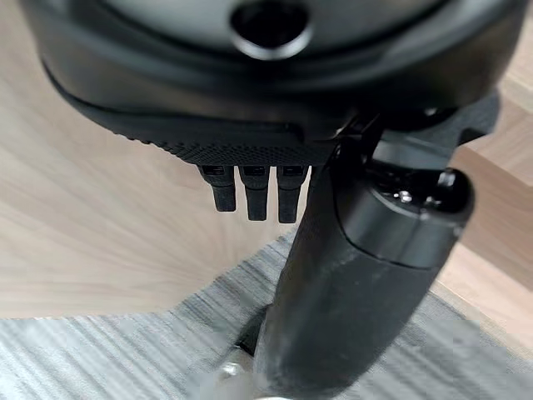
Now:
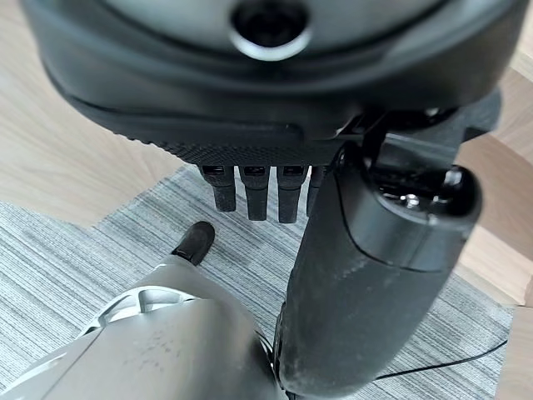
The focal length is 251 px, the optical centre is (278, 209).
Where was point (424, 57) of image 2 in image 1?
on the gripper
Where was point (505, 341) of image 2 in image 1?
out of view
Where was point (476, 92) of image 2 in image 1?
on the gripper
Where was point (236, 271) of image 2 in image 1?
hidden
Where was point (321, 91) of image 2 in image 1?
on the gripper
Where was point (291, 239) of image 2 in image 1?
hidden
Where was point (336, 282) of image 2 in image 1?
on the gripper
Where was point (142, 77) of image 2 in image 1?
on the gripper
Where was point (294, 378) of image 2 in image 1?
on the gripper
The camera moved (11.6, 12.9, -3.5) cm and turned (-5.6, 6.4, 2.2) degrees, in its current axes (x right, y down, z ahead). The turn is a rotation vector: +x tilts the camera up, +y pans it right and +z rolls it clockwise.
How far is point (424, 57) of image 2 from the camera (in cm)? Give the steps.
Same point in image 1: it moves with the camera, so can't triangulate
Depth ≈ 4.2 cm
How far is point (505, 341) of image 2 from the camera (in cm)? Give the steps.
Same point in image 1: out of view, so can't triangulate
Depth ≈ 61.8 cm
